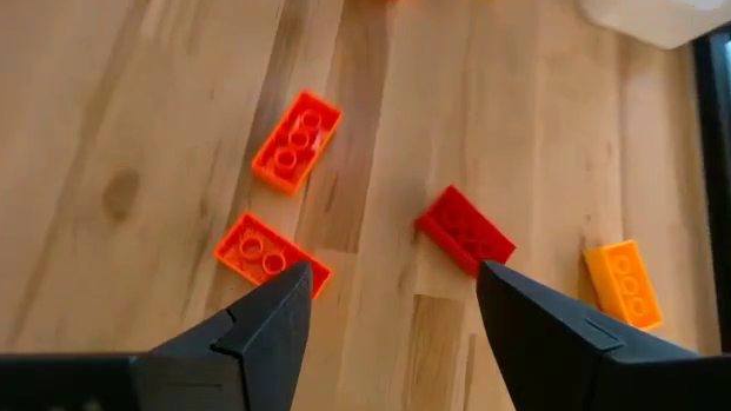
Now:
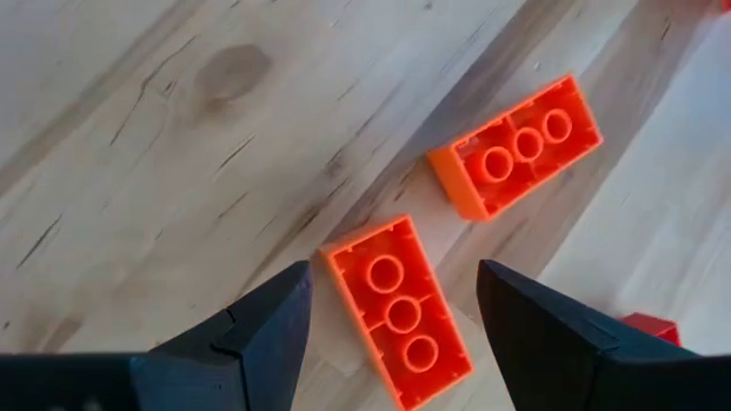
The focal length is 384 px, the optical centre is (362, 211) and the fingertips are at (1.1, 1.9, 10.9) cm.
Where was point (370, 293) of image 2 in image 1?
[247, 261]
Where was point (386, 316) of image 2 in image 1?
[264, 268]
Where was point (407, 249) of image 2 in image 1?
[258, 228]
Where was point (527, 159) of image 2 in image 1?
[303, 146]
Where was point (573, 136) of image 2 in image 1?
[324, 118]
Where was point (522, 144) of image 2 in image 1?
[295, 139]
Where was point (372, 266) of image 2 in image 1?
[242, 247]
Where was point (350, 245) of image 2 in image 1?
[222, 242]
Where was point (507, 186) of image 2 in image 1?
[299, 166]
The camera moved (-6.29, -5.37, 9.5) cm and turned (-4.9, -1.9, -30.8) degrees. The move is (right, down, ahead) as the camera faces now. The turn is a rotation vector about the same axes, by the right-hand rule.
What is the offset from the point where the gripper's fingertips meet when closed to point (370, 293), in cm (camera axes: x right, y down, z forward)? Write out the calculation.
In image 1: (247, 261)
Lens distortion: small
Corrected for the turn = (247, 261) rotated by (4.9, 1.9, 30.8) degrees = (260, 167)
Shift in y = 167 − 293 = -126 px
Pixels from centre = 167 − 211 = -44 px
Depth = (focal length × move down − pixels from centre × move ahead) ÷ shift = (384 × (-5.37) − (-44) × 9.5) ÷ (-126) = (-2062.08 − (-418)) ÷ (-126) = -1644.08 ÷ (-126) = 13.0 cm
Right of the camera = (x − centre x) × depth ÷ focal length = (370 − 362) × 13.0 ÷ 384 = 0.3 cm
Down from the camera = (y − centre y) × depth ÷ focal length = (293 − 211) × 13.0 ÷ 384 = 2.8 cm
From the fingertips = (right, down, depth) − fingertips = (0.3, 2.8, 13.0) − (1.1, 1.9, 10.9) = (-0.8, 0.9, 2.1) cm
Is that point where the fingertips would close? no
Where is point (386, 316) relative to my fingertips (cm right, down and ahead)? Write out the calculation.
In image 1: (264, 268)
Lens distortion: small
Corrected for the turn = (264, 268) rotated by (4.9, 1.9, 30.8) degrees = (271, 182)
Shift in y = 182 − 316 = -134 px
Pixels from centre = 182 − 211 = -29 px
Depth = (focal length × move down − pixels from centre × move ahead) ÷ shift = (384 × (-5.37) − (-29) × 9.5) ÷ (-134) = (-2062.08 − (-275.5)) ÷ (-134) = -1786.58 ÷ (-134) = 13.3 cm
Right of the camera = (x − centre x) × depth ÷ focal length = (386 − 362) × 13.3 ÷ 384 = 0.8 cm
Down from the camera = (y − centre y) × depth ÷ focal length = (316 − 211) × 13.3 ÷ 384 = 3.6 cm
From the fingertips = (right, down, depth) − fingertips = (0.8, 3.6, 13.3) − (1.1, 1.9, 10.9) = (-0.3, 1.7, 2.4) cm
Is that point where the fingertips would close? no
